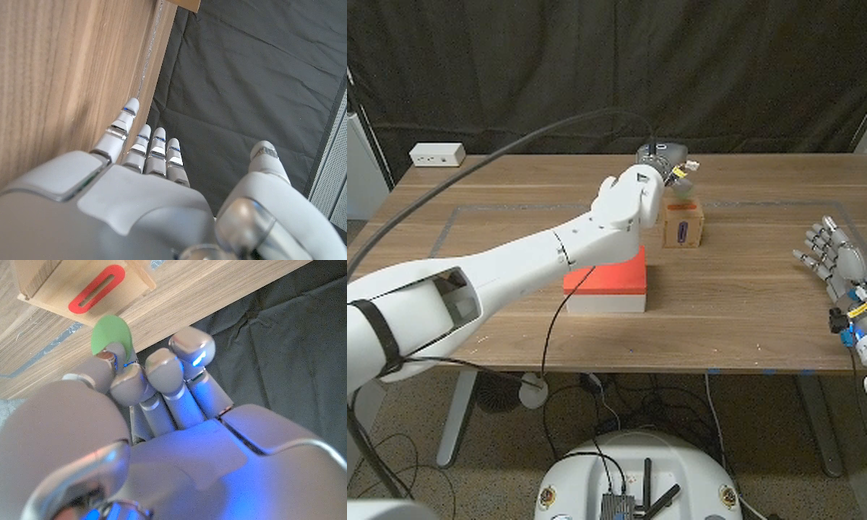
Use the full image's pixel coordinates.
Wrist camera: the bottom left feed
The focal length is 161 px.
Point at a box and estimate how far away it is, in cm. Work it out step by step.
Position in the image: (81, 286)
Edges: (20, 293), (144, 293)
Span in the image = 144 − 20 = 124 px
Real span ≈ 10.7 cm
Depth = focal length × real span / span in the image = 161 × 10.7 / 124 = 13.9 cm
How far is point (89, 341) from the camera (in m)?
0.39
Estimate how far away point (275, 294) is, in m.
0.42
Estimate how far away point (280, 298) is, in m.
0.41
